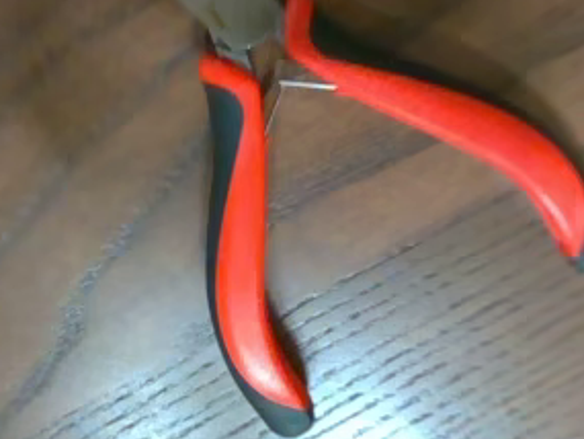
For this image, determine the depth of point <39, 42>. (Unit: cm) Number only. 12.8
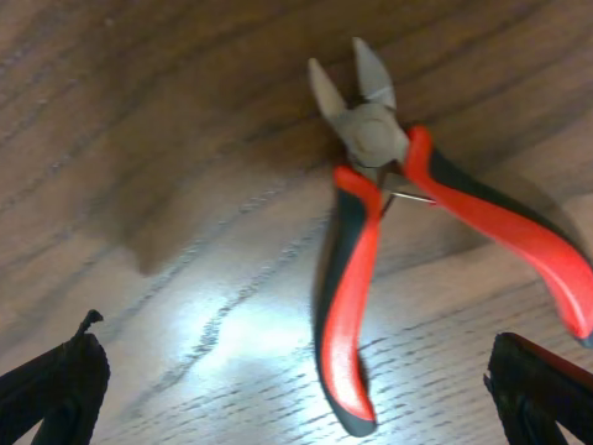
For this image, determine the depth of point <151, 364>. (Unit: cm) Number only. 12.6
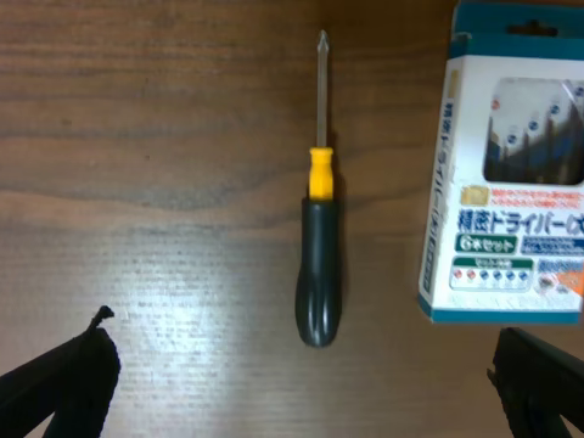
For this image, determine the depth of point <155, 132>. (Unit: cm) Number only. 18.8
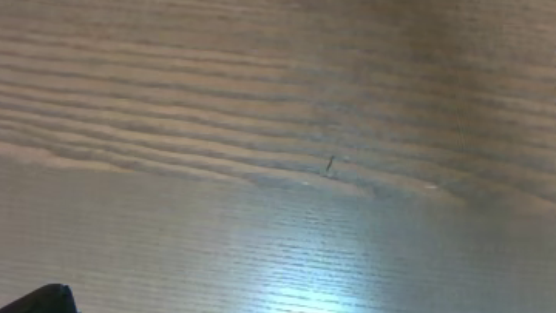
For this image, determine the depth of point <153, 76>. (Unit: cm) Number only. 32.5
